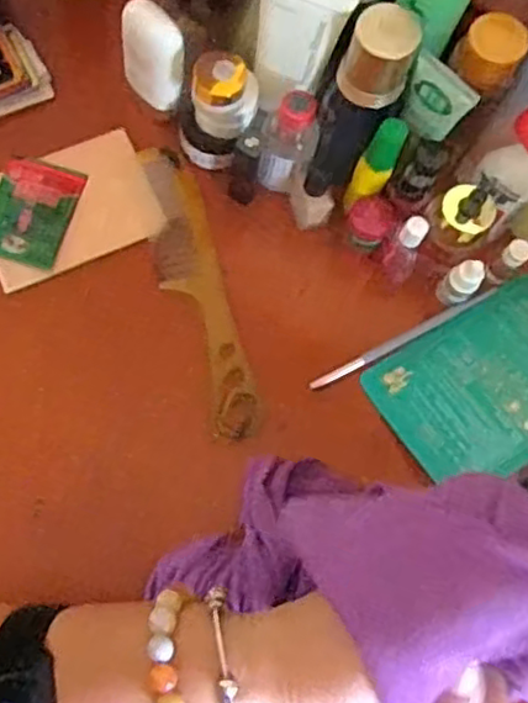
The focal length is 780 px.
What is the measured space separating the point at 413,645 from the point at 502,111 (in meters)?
0.338

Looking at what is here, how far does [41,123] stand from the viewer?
0.560 m

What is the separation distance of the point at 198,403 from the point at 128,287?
0.304ft

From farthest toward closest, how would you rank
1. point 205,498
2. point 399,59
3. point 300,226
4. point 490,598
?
point 300,226, point 205,498, point 399,59, point 490,598

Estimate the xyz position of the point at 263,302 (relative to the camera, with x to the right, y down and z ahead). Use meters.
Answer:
(-0.001, -0.034, 0.533)

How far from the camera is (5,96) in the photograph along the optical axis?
546 millimetres

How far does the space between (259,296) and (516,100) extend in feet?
0.663

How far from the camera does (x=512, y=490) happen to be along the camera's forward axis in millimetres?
318

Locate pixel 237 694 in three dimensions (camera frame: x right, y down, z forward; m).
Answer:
(-0.010, 0.121, 0.287)

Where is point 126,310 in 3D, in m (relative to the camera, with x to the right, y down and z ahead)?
(-0.094, -0.029, 0.524)

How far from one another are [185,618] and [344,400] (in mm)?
247

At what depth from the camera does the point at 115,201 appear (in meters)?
0.537

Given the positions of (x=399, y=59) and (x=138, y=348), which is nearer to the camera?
(x=399, y=59)

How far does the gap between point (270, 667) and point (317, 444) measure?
0.777 ft

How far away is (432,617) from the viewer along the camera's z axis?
0.280 metres

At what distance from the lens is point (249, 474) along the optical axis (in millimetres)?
496

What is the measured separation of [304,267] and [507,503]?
0.882 feet

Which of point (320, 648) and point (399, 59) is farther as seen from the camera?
point (399, 59)

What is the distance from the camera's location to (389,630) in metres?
0.279

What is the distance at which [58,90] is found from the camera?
1.843 ft

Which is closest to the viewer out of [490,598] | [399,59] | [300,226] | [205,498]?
[490,598]

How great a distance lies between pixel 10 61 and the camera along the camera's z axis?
53.8 cm

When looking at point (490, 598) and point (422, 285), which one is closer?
point (490, 598)
